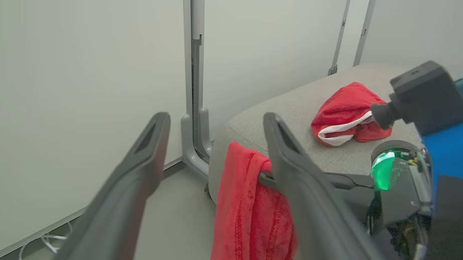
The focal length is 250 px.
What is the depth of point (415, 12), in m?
1.167
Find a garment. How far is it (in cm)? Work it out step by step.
Position in the image: (344, 121)
Edges: (343, 87), (353, 137)
Apparent size = sqrt((353 - 343)^2 + (137 - 87)^2) = 51 px
Physical size: about 10.2 cm
Distance = focal length * physical size / apparent size = 250 * 10.2 / 51 = 50.0 cm
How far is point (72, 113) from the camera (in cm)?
57.1
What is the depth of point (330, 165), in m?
0.436
